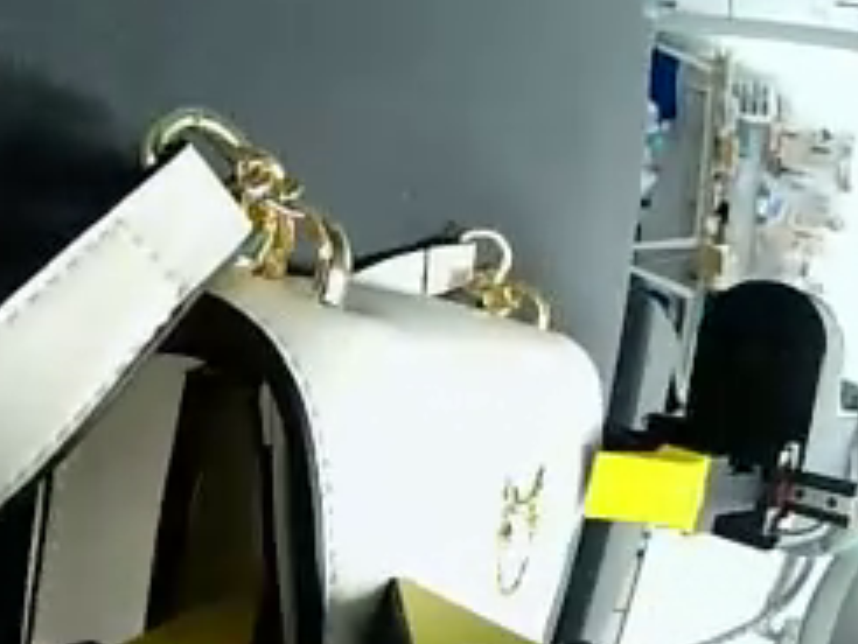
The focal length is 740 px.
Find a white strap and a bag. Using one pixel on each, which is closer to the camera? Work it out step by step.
White strap: at (1, 404), depth ≈ 7.8 cm
Bag: at (250, 439), depth ≈ 10.6 cm
Depths: 7.8 < 10.6
Answer: white strap
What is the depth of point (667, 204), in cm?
445.8
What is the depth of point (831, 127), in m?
4.03
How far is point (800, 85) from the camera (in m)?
4.12
